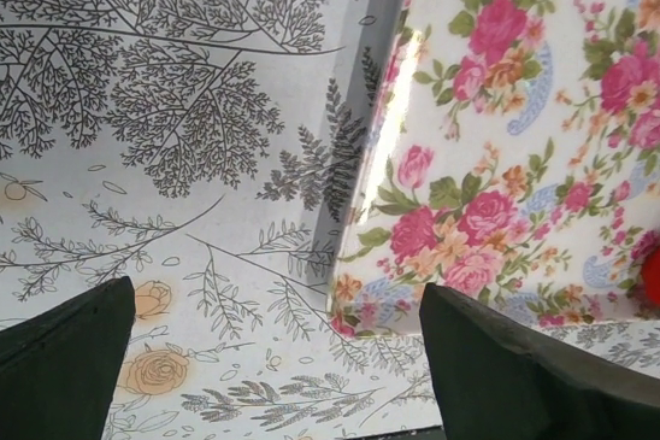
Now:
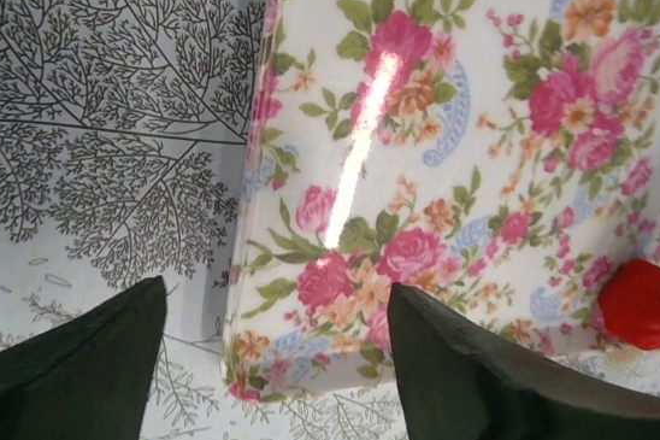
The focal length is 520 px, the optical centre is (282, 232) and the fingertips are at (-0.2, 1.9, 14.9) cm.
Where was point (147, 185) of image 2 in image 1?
[195, 93]
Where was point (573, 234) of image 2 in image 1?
[627, 207]
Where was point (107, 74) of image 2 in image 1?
out of view
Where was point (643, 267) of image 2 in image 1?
out of view
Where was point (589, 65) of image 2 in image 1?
[656, 52]
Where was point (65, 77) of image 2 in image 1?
out of view
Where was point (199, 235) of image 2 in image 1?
[243, 145]
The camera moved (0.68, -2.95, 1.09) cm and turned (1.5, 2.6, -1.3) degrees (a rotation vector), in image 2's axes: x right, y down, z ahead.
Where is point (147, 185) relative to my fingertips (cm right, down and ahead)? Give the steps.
In image 1: (195, 93)
Lens distortion: small
Without the rotation = (195, 93) rotated by (-1.5, -2.6, 1.3) degrees = (174, 104)
Parallax in y = 104 - 185 = -81 px
Pixels from centre = 104 - 232 = -128 px
Depth = (focal length * move down - pixels from centre * move ahead) / parallax = (520 * (-2.95) - (-128) * 1.09) / (-81) = (-1534 - (-139.52)) / (-81) = -1394.48 / (-81) = 17.2 cm
Right of the camera = (x - centre x) * depth / focal length = (147 - 282) * 17.2 / 520 = -4.5 cm
Down from the camera = (y - centre y) * depth / focal length = (185 - 232) * 17.2 / 520 = -1.6 cm
From the fingertips = (right, down, depth) - fingertips = (-4.5, -1.6, 17.2) - (-0.2, 1.9, 14.9) = (-4.3, -3.5, 2.3) cm
Between the fingers? no
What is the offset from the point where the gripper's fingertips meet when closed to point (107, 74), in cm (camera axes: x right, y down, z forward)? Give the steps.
In image 1: out of view, so can't triangulate
Depth by eye ≈ 15.3 cm
Right of the camera = (x - centre x) * depth / focal length = (107 - 282) * 15.3 / 520 = -5.1 cm
Down from the camera = (y - centre y) * depth / focal length = (74 - 232) * 15.3 / 520 = -4.6 cm
From the fingertips = (right, down, depth) - fingertips = (-5.1, -4.6, 15.3) - (-0.2, 1.9, 14.9) = (-4.9, -6.5, 0.4) cm
Between the fingers? no
